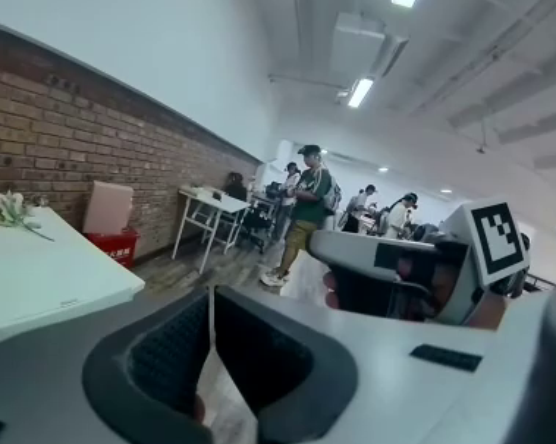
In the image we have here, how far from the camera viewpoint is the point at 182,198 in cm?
222.8

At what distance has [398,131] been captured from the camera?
15.538ft

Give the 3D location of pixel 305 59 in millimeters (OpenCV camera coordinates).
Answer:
(634, -2707, 3280)

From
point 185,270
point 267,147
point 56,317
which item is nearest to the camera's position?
point 56,317

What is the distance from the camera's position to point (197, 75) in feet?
4.695

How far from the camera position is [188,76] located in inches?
52.60

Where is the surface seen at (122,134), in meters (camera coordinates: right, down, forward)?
(-0.958, -0.546, 1.087)

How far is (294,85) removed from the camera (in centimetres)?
409.3

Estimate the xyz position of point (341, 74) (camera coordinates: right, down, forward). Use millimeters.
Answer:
(1063, -2131, 2966)

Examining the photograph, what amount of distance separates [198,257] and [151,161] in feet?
4.745

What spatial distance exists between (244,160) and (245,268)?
6.889 ft

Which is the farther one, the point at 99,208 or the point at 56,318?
the point at 99,208

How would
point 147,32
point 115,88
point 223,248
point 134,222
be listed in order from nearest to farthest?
point 147,32 < point 115,88 < point 134,222 < point 223,248

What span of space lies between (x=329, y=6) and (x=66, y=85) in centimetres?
288.7

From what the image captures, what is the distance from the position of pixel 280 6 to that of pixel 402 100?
3067 mm

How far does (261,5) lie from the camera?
78.54 inches

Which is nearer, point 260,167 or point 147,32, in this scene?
point 147,32

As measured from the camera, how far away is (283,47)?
115.63 inches

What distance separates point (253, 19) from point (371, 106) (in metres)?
3.502

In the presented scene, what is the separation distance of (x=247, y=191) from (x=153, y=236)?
1.531m

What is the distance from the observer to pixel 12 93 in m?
0.367

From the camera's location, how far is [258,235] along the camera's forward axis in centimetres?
386.7
